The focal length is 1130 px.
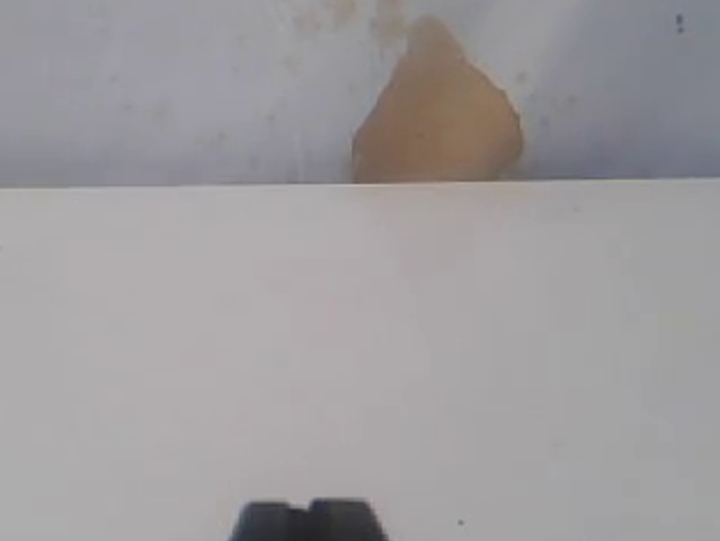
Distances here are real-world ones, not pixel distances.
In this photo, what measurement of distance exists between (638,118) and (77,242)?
1.196 ft

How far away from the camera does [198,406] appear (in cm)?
49.6

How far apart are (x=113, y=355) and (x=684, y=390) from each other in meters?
0.26

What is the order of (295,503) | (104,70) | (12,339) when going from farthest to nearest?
(104,70)
(12,339)
(295,503)

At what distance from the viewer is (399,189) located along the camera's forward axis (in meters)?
0.73

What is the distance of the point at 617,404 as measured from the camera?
0.50 m

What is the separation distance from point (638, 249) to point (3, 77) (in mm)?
411

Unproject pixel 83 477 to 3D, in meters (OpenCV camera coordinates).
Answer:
(-0.110, 0.083, 0.448)

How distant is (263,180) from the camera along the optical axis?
0.76 meters

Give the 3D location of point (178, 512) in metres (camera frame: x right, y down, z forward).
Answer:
(-0.069, 0.092, 0.429)

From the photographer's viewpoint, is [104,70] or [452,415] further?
[104,70]

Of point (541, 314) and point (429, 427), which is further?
point (541, 314)

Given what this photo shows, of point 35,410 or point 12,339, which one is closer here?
point 35,410

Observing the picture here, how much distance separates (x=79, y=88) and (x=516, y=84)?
28.2 cm

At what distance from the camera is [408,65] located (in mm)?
724

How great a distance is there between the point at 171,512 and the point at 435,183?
37.8 cm

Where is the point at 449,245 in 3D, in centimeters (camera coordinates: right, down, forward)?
(5.1, -1.4, 64.9)

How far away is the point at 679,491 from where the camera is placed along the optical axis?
443 mm

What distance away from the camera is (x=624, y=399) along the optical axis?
501 millimetres

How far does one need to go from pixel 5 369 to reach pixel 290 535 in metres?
0.45

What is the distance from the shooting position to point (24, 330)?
56.0 cm

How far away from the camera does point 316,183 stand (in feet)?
2.49

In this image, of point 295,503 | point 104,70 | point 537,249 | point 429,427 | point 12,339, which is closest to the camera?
point 295,503
